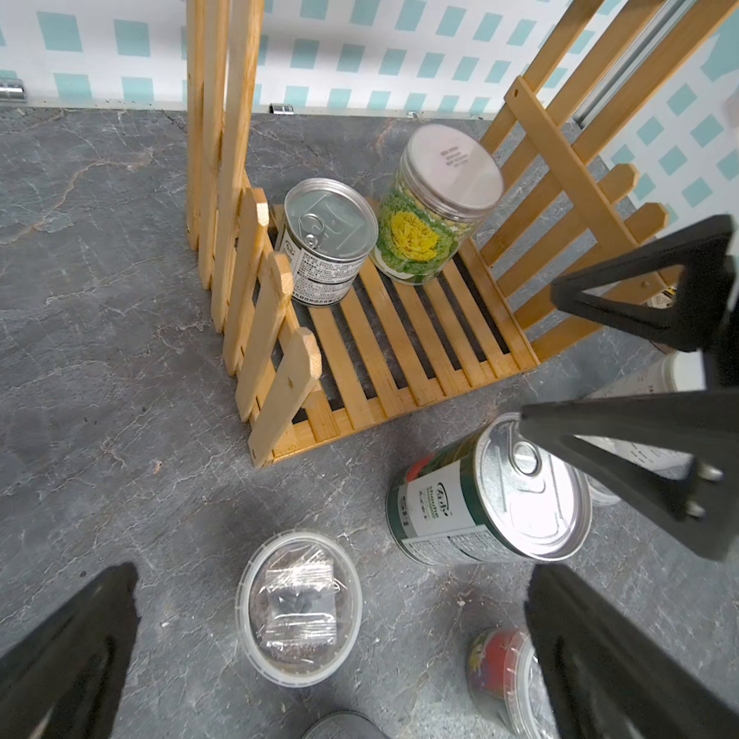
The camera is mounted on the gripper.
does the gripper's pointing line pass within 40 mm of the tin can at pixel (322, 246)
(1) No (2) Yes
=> 2
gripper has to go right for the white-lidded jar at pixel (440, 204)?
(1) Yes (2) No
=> 1
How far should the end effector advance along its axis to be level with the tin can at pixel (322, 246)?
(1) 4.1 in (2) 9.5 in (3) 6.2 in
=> 2
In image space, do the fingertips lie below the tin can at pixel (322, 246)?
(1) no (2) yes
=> 2
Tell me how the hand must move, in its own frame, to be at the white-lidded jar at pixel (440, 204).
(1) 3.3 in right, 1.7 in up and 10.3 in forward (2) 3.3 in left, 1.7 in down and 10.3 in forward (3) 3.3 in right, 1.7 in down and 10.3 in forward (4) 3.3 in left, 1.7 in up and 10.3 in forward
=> 1
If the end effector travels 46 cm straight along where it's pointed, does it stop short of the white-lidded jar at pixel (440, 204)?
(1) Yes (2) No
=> 2
